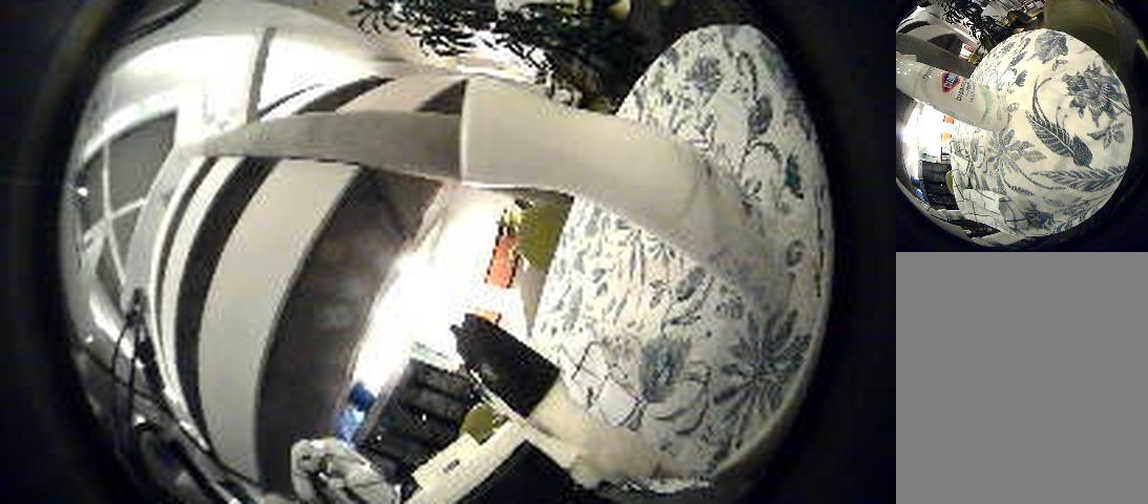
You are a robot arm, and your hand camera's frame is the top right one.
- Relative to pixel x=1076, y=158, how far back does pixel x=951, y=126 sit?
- About 132.6 in.
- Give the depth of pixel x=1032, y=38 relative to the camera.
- About 4.9 in.
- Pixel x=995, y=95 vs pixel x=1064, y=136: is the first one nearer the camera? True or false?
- False.
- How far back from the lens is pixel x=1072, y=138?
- About 3.3 in.
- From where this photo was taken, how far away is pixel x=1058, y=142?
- About 3.7 in.
